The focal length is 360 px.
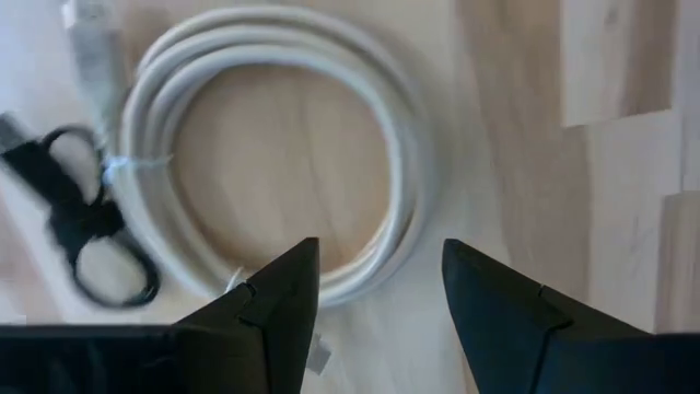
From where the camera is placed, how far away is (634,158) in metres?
0.157

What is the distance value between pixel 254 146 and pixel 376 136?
0.184 feet

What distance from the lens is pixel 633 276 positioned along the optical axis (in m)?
0.175

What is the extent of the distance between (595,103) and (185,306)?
0.729 ft

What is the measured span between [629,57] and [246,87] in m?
0.161

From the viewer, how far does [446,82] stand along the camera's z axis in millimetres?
151

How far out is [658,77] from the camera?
0.147 meters

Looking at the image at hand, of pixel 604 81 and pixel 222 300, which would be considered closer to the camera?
pixel 222 300

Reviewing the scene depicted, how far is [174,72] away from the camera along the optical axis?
141 millimetres

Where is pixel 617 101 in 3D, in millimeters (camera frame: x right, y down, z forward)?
(114, -43, 150)

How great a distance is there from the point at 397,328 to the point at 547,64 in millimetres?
145

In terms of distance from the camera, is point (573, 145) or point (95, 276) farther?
point (95, 276)

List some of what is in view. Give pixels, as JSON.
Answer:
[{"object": "black looped tie", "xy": [77, 223]}]

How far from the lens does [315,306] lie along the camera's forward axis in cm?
9.6

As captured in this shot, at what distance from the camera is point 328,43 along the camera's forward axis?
0.435ft

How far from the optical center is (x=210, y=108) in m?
0.157

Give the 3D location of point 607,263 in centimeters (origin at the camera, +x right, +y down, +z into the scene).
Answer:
(12.6, 3.1, 17.3)
